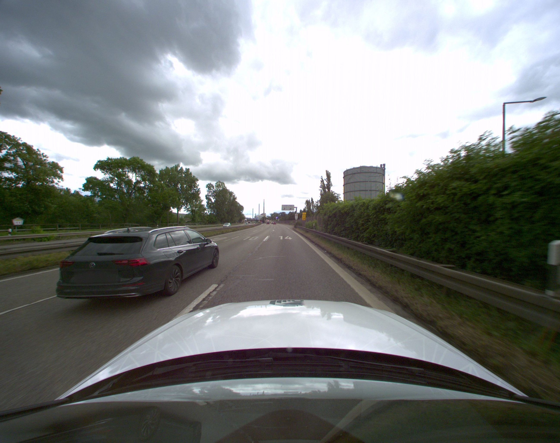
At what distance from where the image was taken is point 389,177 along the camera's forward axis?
23.1ft

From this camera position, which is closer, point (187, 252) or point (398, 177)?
point (187, 252)

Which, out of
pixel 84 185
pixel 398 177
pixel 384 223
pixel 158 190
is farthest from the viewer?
pixel 158 190

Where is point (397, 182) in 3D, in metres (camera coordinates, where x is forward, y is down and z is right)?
(6.50, -1.14, 3.53)

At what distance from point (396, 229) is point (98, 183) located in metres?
49.2

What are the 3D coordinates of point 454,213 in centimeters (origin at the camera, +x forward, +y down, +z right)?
(397, -13, 323)

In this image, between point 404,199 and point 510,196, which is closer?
point 510,196

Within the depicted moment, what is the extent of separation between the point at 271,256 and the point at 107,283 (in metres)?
6.69

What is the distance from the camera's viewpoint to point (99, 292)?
9.57 feet

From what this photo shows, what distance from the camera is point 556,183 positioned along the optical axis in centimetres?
244

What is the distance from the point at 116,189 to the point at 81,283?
50.3 metres

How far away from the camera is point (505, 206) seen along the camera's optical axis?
315 cm

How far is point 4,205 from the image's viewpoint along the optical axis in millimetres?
24295

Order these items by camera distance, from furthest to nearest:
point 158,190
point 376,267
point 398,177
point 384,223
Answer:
point 158,190, point 384,223, point 398,177, point 376,267

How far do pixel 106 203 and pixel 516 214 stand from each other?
160ft

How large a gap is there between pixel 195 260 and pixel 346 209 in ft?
26.3

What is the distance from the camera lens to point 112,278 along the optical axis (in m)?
3.03

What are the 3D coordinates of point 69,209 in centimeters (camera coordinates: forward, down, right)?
(3405, -173, -3490)

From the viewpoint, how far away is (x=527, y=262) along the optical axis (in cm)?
285

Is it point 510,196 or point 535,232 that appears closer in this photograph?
point 535,232

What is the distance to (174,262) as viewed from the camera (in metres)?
4.54

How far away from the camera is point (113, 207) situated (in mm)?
37375

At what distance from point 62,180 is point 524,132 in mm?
40065
